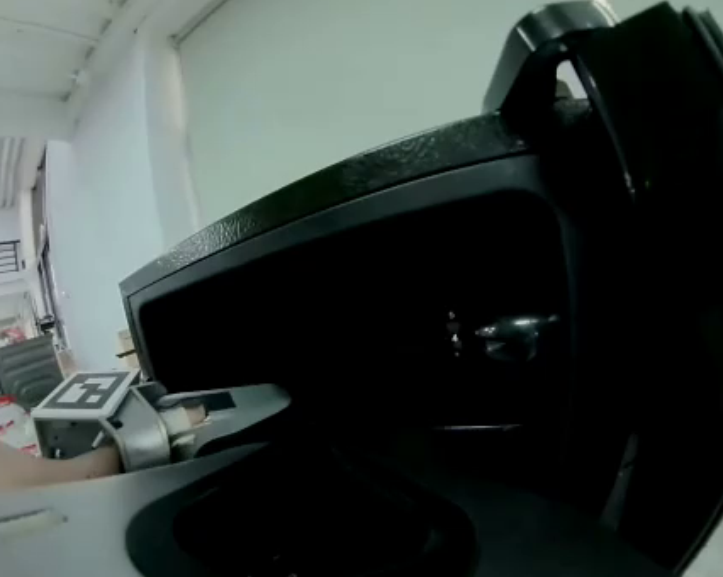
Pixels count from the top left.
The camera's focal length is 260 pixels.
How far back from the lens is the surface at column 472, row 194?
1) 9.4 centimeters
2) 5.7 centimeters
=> 1) 9.4 centimeters
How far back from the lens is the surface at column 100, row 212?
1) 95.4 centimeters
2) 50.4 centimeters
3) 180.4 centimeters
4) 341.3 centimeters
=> 1) 95.4 centimeters
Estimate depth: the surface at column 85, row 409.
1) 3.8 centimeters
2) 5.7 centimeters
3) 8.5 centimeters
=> 3) 8.5 centimeters
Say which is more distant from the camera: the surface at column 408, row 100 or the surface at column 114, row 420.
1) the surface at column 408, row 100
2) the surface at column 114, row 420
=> 1) the surface at column 408, row 100
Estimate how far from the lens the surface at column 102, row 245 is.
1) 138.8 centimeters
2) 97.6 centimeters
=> 2) 97.6 centimeters
